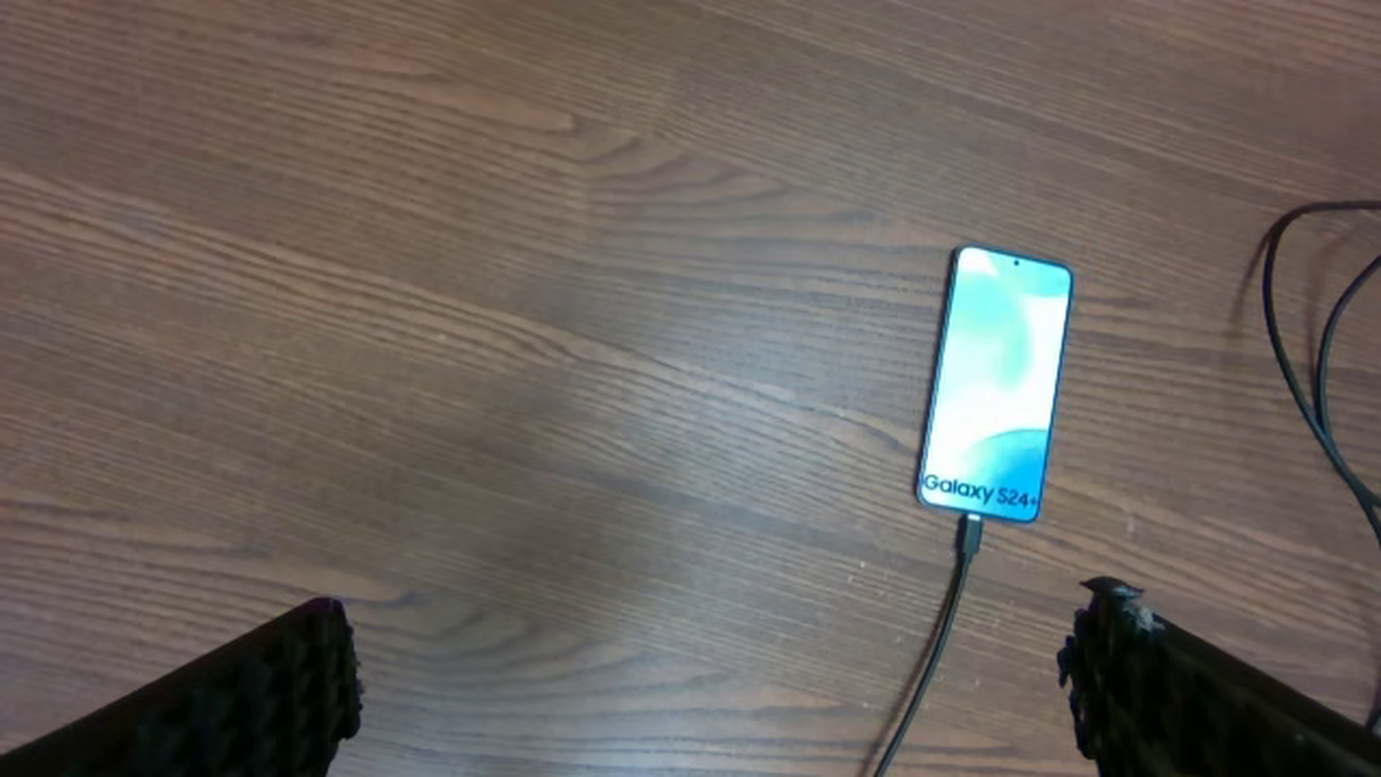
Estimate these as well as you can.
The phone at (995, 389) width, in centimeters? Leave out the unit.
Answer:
7.4
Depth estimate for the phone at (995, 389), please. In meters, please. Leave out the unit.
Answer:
0.414
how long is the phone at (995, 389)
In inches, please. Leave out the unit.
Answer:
6.1
